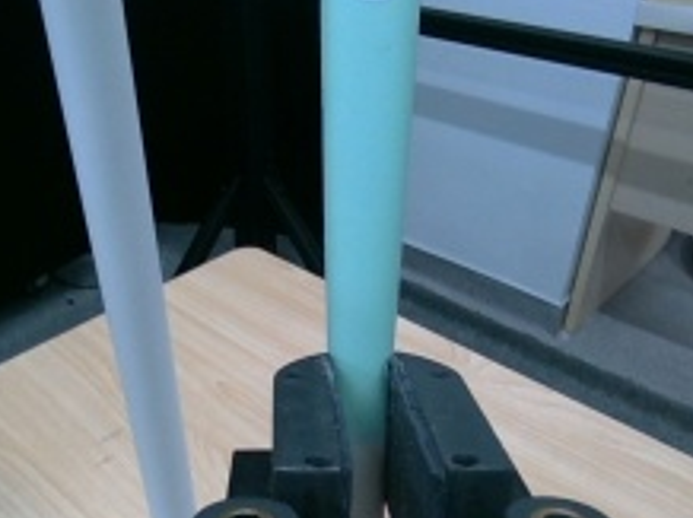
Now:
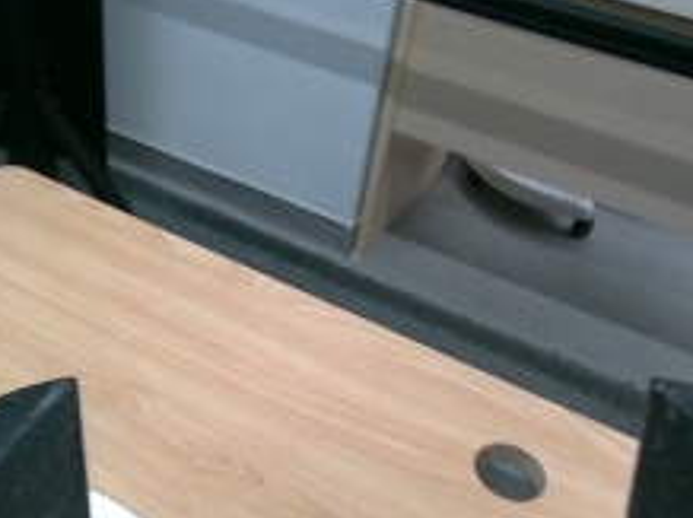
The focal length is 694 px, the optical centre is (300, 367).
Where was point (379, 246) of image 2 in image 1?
[591, 326]
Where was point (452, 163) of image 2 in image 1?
[676, 242]
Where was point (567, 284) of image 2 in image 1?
out of view
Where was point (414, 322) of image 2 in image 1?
[628, 408]
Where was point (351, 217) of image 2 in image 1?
[561, 297]
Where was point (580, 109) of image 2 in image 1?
out of view
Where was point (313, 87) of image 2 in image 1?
[527, 168]
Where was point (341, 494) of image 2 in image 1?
out of view
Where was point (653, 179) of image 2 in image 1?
out of view
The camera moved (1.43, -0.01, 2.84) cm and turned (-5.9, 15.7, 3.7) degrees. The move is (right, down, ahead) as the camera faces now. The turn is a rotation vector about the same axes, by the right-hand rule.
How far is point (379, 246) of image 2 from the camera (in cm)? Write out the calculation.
In image 1: (591, 326)
Lens distortion: small
With the camera's turn undone = (591, 326) rotated by (5.9, -15.7, -3.7) degrees = (383, 247)
Parallax in x = 383 - 379 = 4 px, too small to triangulate
Depth by eye: about 167.7 cm
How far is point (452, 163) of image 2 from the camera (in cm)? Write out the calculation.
In image 1: (676, 242)
Lens distortion: small
With the camera's turn undone = (676, 242) rotated by (5.9, -15.7, -3.7) degrees = (453, 166)
Parallax in y = 166 - 163 = 3 px, too small to triangulate
Depth by eye: about 202.9 cm
